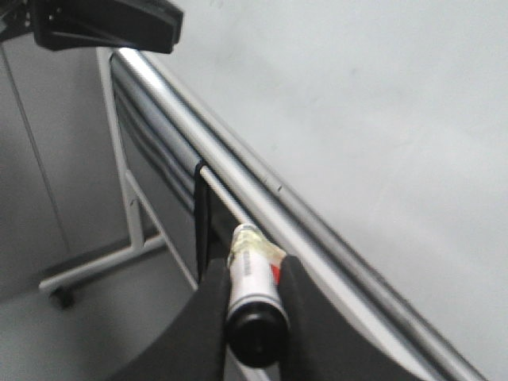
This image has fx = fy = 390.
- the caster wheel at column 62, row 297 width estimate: 7.0 cm.
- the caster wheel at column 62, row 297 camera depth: 118.5 cm.
